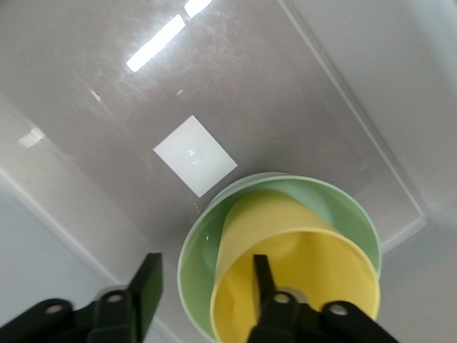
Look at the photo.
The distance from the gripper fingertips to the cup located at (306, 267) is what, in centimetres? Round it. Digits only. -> 7
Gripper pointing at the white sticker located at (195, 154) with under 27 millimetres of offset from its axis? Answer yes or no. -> no
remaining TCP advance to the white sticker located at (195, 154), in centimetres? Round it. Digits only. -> 5
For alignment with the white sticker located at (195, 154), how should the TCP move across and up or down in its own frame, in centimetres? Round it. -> 1 to the left and 6 up
